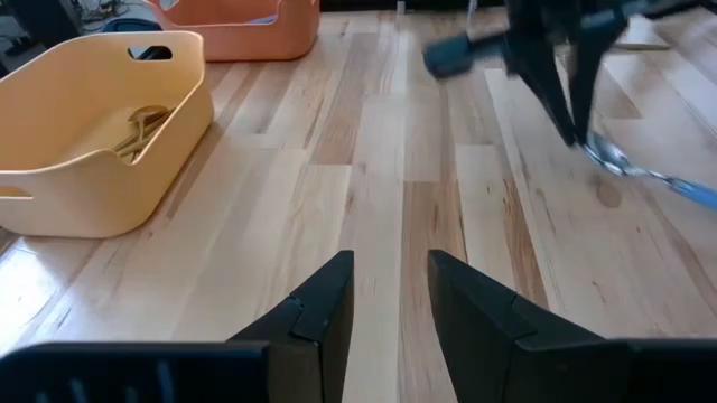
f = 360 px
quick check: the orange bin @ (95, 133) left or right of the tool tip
left
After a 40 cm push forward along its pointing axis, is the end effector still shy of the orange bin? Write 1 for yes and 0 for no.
0
